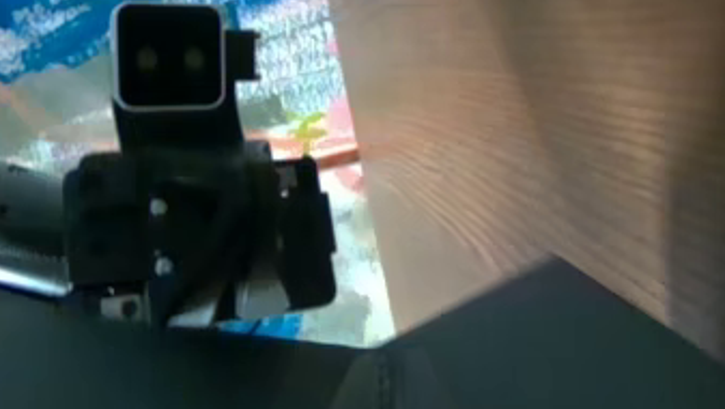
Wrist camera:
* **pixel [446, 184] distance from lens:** 55.8 cm
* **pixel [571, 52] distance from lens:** 30.3 cm
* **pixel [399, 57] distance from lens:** 60.6 cm
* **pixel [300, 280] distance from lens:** 27.8 cm
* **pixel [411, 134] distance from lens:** 63.2 cm
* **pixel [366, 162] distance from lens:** 91.0 cm
